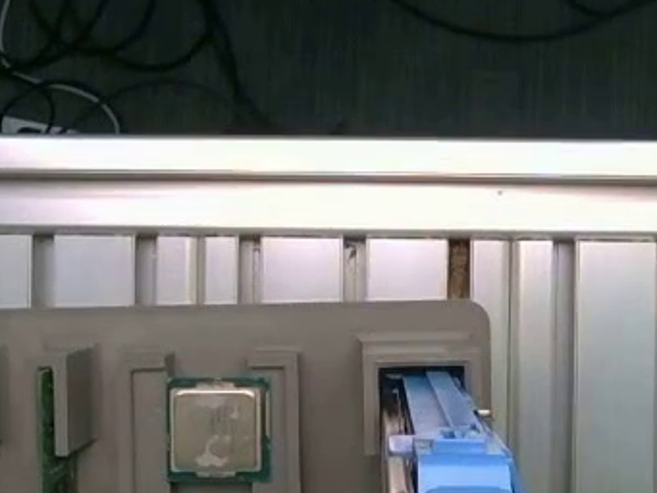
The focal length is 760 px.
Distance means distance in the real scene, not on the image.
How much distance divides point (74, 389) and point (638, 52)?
1039 mm

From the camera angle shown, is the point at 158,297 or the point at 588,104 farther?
the point at 588,104

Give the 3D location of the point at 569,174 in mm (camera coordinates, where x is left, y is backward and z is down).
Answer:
(-92, -285, -28)

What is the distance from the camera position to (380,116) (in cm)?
111.4

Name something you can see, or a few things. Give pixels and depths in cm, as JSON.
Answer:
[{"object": "flat grey plastic tray", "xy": [338, 339], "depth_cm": 28.2}]

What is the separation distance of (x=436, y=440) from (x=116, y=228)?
186mm

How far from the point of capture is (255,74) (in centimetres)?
113.1

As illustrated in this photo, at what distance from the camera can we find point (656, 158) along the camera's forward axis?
283 millimetres

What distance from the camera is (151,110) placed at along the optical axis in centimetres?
114.4

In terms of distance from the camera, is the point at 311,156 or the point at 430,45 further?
the point at 430,45

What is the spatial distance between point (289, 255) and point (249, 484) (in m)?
0.086

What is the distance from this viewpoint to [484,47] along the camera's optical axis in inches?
43.53

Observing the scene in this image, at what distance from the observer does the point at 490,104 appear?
110.3cm

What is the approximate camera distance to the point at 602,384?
282mm

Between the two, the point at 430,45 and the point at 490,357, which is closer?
the point at 490,357

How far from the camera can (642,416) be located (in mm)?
281

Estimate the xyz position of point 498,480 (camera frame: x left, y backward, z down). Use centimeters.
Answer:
(-3.1, -13.5, 4.2)
